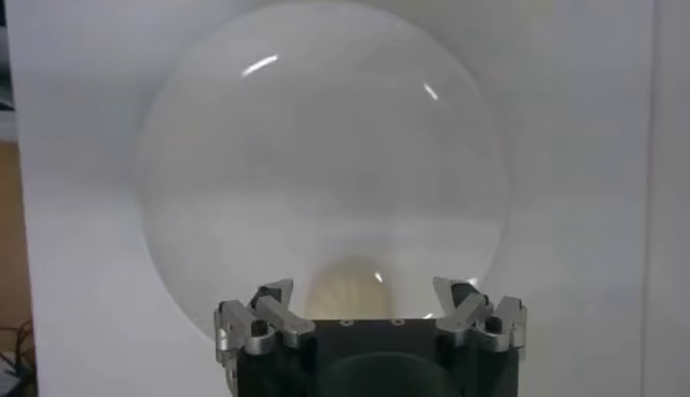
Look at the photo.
(1) What's the distance to the plate near (323, 140) from the camera position in m? Digits only.
Solution: 0.314
(2) Say the depth of the bun near (350, 289). Use m. Digits only.
Solution: 0.326
(3) Q: distance between the plate near (323, 140) and the bun near (350, 289) in m? Digits only.
Solution: 0.137
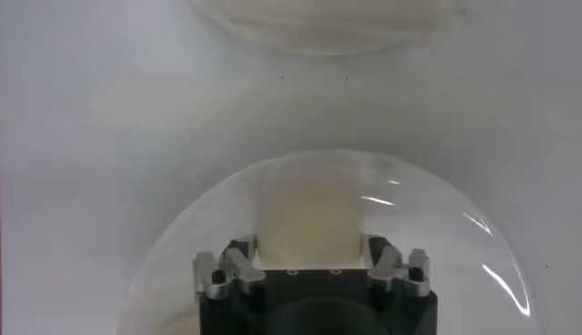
(4) What's the distance to the spot at (96, 15) from the camera position in m? Digits only.
Solution: 0.231
(5) Say the depth of the spot at (134, 14). Use m. Digits only.
Solution: 0.232
(6) Q: distance between the spot at (185, 132) and the spot at (452, 228) in m? Digits only.
Solution: 0.219
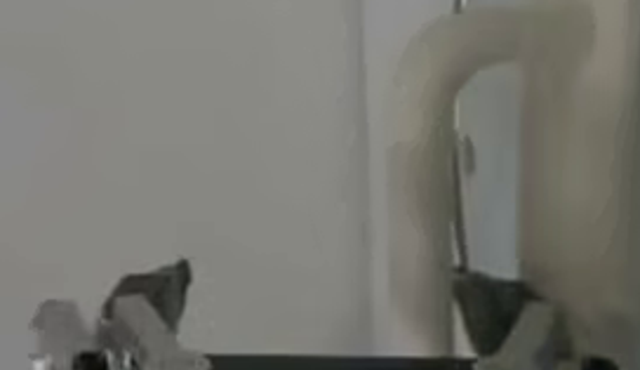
(7) What's the distance to the spot at (318, 316) from the camera position in m? Digits only.
Solution: 0.558
(8) Say the depth of the spot at (27, 173). Use m. Digits only.
Solution: 0.504
(9) Q: distance between the spot at (224, 159) and the spot at (344, 324) in m? Digits only.
Solution: 0.147
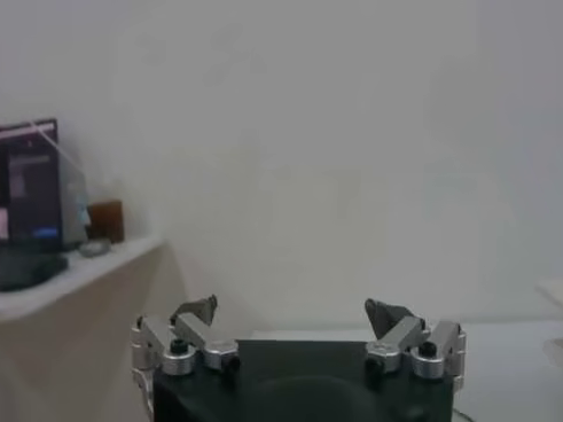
(10) What's the distance to the spot at (185, 110) from the camera position in m? Digits only.
Solution: 0.707
(11) Say the depth of the spot at (518, 47). Use m. Digits only.
Solution: 0.581
(12) Q: distance between the spot at (185, 110) and the spot at (127, 83) in m? Digits only.
Solution: 0.130
